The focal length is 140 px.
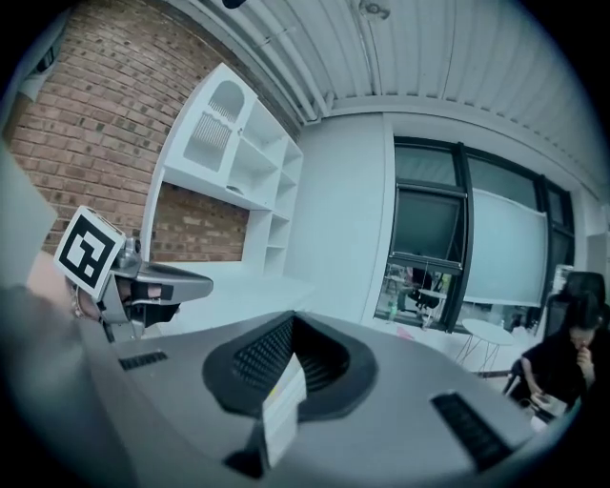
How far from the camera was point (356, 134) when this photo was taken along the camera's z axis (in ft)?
4.206

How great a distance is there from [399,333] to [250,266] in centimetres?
145.1

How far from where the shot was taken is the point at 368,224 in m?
1.222

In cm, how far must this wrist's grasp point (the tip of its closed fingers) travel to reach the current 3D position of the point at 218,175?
69.5

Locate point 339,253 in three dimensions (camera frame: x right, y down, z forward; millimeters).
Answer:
(373, 89, 1313)

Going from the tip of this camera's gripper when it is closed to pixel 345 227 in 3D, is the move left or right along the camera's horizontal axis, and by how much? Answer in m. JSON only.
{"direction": "right", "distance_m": 0.434}

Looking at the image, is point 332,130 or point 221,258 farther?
point 332,130

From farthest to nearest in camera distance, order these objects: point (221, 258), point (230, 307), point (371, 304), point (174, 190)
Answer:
1. point (371, 304)
2. point (221, 258)
3. point (174, 190)
4. point (230, 307)

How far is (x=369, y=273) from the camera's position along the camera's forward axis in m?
1.194

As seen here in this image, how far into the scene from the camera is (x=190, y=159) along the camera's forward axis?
17.89 inches

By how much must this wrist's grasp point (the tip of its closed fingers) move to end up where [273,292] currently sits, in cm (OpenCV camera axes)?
(-14.8, 22.9, 70.0)

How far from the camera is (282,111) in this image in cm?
122.8

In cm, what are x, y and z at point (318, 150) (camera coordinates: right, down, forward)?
(21.6, -105.6, 145.6)

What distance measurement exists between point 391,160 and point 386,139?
0.261 m

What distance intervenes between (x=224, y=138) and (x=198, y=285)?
0.721 metres

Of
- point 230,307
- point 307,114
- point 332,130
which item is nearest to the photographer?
point 230,307

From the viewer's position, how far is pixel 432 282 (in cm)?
117.5

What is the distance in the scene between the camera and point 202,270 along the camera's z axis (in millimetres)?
795

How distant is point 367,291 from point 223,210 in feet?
4.433

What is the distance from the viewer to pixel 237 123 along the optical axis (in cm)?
57.3

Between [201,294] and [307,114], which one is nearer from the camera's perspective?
[201,294]

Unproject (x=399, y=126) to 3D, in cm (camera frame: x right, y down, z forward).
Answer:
(113.6, -133.3, 117.1)

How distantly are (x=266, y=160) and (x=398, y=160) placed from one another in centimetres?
154.8

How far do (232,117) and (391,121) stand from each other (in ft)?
5.226

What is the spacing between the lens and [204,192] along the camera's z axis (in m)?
0.700

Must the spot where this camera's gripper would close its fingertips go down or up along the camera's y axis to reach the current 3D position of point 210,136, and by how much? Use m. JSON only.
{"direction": "up", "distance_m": 0.530}

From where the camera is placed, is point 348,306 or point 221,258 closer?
point 221,258
